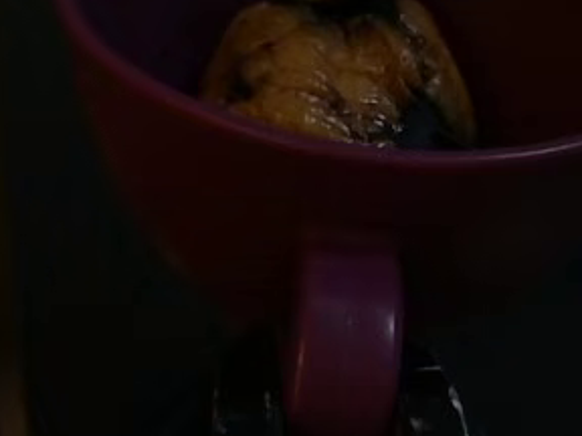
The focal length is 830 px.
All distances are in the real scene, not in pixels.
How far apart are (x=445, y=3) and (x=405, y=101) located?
3.5cm

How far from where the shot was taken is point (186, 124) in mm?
93

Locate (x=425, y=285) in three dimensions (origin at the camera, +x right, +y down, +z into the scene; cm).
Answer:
(1.7, 0.8, 10.3)

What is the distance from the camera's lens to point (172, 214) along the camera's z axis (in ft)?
0.358

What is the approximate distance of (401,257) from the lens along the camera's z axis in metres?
0.096

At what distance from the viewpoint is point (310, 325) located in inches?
3.35

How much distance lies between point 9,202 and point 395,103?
0.323 metres

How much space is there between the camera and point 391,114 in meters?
0.140

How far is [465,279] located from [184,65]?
83 mm

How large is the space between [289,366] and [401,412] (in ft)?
0.041

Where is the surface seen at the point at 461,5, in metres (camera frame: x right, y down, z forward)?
(0.033, -0.042, 0.165)

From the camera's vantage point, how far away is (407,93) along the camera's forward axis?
0.143m

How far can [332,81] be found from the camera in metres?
0.139

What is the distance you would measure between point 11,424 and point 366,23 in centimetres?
58.4

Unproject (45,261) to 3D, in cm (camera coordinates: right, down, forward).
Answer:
(-14.3, 2.5, 47.6)

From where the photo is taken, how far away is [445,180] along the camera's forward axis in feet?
0.289

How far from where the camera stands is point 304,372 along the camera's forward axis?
0.274 feet

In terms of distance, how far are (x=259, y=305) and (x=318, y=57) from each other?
47 millimetres
